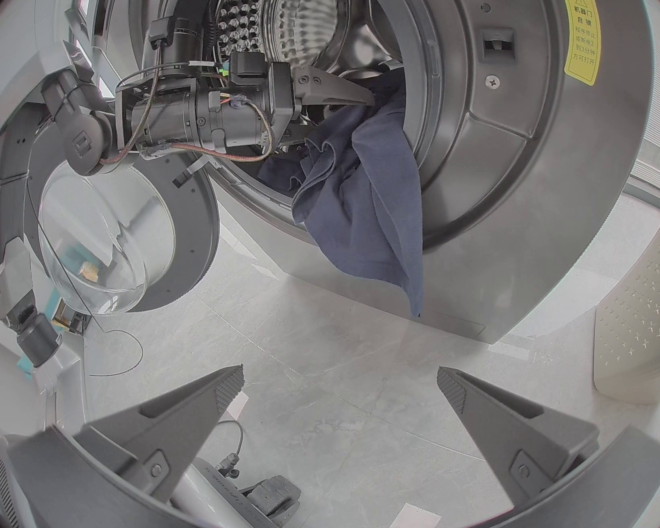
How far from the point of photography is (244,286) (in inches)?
28.65

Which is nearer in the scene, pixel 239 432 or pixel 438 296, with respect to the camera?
pixel 438 296

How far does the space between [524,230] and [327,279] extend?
0.407m

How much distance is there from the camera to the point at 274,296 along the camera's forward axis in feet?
2.126

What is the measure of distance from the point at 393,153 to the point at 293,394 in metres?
0.518

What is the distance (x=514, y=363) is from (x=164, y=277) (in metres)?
0.740

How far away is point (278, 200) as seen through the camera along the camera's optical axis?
0.305 m

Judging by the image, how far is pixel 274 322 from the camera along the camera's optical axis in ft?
1.926

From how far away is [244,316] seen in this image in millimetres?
646

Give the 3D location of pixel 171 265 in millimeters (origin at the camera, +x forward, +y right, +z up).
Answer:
(363, -323, -3)

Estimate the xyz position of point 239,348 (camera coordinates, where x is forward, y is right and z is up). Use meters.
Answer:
(0.579, -0.276, -0.258)

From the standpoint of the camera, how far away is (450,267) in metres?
0.220

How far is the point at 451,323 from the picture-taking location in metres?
0.344

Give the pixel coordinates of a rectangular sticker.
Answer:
(580,31)

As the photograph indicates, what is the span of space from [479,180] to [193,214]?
40.6 centimetres

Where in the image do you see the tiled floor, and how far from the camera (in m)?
(334, 359), 0.464 m

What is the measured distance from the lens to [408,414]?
0.338 metres

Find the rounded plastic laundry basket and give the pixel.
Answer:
[656,310]

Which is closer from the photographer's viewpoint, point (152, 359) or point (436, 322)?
point (436, 322)

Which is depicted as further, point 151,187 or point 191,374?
point 191,374
